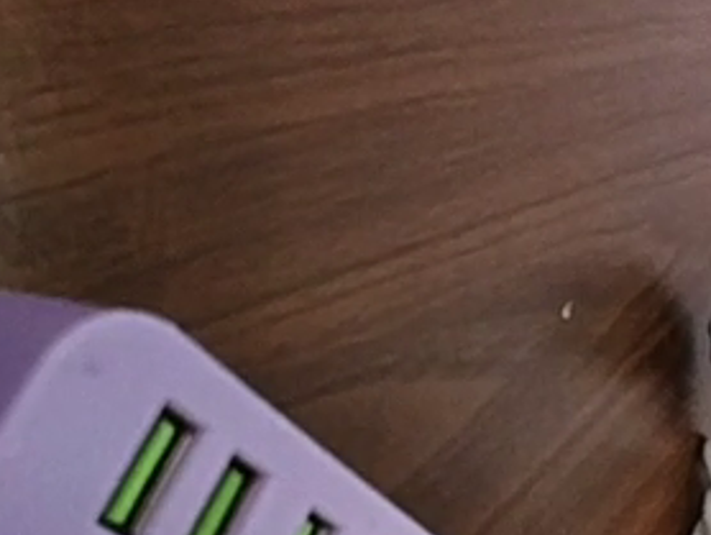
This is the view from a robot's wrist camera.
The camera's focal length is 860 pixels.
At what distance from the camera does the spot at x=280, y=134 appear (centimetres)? 12.4cm, roughly.
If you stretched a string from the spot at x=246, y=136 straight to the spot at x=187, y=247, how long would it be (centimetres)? It comes to 1.8cm.
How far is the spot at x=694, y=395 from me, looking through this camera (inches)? 9.0in, roughly.
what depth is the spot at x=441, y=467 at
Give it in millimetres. About 150mm from the camera.
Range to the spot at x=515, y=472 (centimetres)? Its depth is about 16.6cm.
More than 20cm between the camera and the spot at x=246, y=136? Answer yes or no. No
